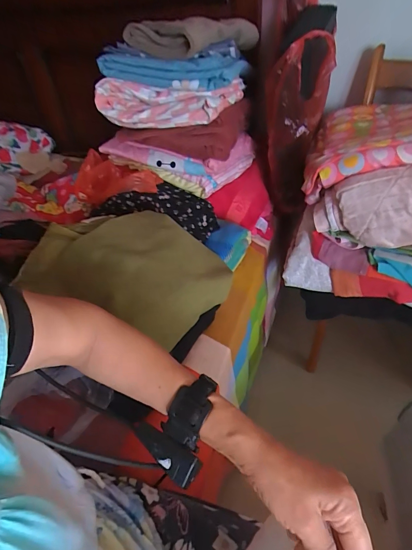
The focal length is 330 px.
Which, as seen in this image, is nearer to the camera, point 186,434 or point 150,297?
point 186,434

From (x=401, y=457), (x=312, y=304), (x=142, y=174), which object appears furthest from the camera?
(x=312, y=304)

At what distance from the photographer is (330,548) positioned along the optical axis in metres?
0.268

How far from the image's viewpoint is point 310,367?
116.1cm

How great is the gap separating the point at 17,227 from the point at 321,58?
68.1 centimetres

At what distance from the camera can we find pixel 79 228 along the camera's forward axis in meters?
0.611

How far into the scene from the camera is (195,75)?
706mm

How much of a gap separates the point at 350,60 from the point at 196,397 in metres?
1.150

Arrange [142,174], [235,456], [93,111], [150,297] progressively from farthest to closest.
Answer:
[93,111] > [142,174] > [150,297] > [235,456]

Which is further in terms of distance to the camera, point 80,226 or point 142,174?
point 142,174

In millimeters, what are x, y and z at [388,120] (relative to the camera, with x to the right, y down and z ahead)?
(414, -349, 743)

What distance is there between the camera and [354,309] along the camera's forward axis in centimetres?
76.6

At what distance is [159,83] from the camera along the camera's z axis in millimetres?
739

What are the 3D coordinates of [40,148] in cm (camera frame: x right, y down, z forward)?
(-63.4, -48.4, 125.4)

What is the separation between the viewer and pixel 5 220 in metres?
0.635

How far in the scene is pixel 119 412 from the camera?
522 millimetres

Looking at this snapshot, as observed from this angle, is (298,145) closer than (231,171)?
Yes

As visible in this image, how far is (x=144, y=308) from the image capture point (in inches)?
19.93

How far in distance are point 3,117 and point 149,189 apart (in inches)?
38.72

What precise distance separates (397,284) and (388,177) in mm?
209

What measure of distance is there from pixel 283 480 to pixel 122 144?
87.6 centimetres

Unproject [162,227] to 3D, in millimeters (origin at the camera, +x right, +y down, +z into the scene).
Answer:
(-83, -92, 629)

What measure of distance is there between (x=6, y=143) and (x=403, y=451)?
1.449 metres
